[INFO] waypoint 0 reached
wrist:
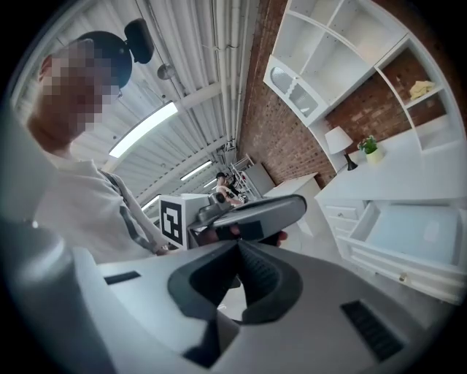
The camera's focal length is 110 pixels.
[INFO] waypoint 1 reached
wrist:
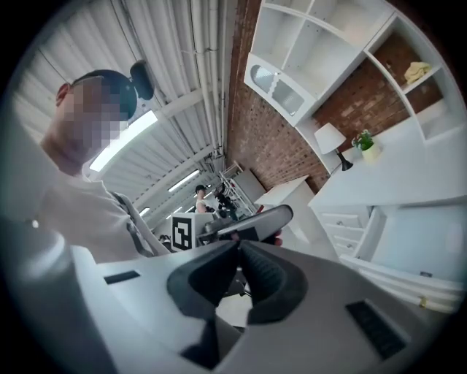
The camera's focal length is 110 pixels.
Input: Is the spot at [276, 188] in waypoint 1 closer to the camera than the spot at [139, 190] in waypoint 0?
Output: yes
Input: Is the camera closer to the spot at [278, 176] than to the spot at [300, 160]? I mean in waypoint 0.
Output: no
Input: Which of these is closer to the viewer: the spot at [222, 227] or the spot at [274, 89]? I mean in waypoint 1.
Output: the spot at [222, 227]
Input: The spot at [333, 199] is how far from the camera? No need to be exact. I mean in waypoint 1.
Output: 0.5 m
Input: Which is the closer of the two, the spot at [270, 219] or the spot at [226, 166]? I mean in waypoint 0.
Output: the spot at [270, 219]
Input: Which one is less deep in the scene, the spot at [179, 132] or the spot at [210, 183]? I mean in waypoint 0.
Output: the spot at [179, 132]
